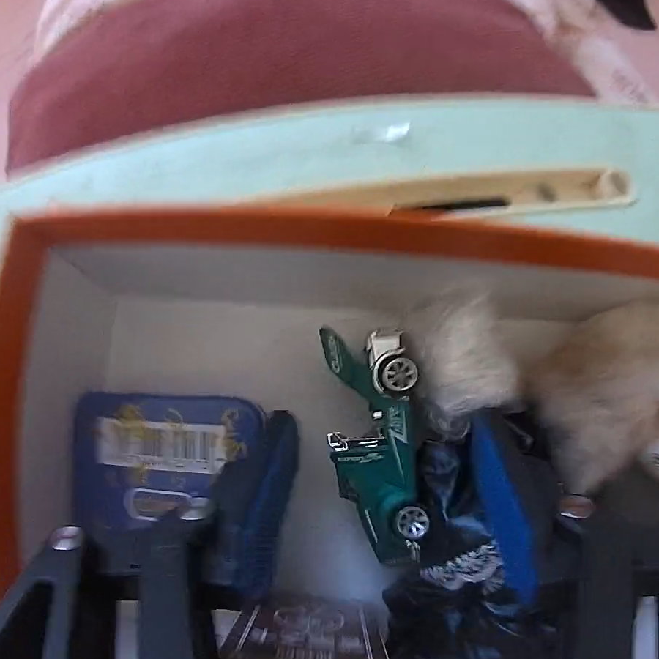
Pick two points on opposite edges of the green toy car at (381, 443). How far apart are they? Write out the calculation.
Actual size ≈ 2.5 cm
Endpoints: (329, 448), (419, 441)
Size in the image = √((419 - 329)² + (448 - 441)²) = 90 px
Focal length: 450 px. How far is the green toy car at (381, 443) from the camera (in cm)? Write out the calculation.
Distance from the camera = focal length · actual size / size in the image = 450 · 2.5 / 90 = 12.5 cm
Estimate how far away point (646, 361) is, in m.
0.119
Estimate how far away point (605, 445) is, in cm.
11.4
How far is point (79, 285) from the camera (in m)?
0.123
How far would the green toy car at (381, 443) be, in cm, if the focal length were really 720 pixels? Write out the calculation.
Distance from the camera = focal length · actual size / size in the image = 720 · 2.5 / 90 = 20.0 cm
